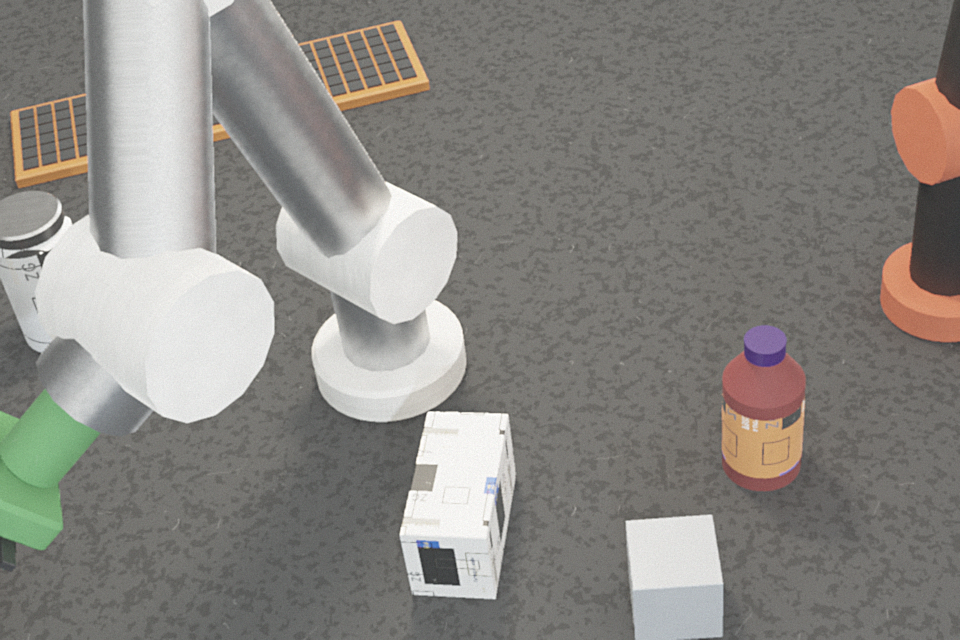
Estimate how far from the lens the box located at x=459, y=505 is. Reply in plain English.
Looking through the camera, the box located at x=459, y=505 is about 1091 mm away.

So how far away from us is the bottle located at x=763, y=413 in this picture? Reply in plain English.
The distance between the lens and the bottle located at x=763, y=413 is 1106 mm.

Work out whether the spot at x=60, y=534 or the cube located at x=675, y=578 is the more distant one. Reply in plain English.
Checking the spot at x=60, y=534 against the cube located at x=675, y=578, the farther from the camera turns out to be the spot at x=60, y=534.

What depth does the camera see the spot at x=570, y=508 at? Reply in plain English.
The spot at x=570, y=508 sits 1170 mm from the camera.

Depth estimate for the spot at x=93, y=497, please. Reply in plain English.
Relative to the camera, the spot at x=93, y=497 sits at a depth of 1229 mm.

Say the depth of the spot at x=801, y=467. Reply in plain English.
The spot at x=801, y=467 has a depth from the camera of 1177 mm.

the depth at the spot at x=629, y=191? Reply in plain English.
Seen from the camera, the spot at x=629, y=191 lies at a depth of 1451 mm.

Say the depth of the spot at x=749, y=334. Reply in plain English.
The depth at the spot at x=749, y=334 is 1103 mm.

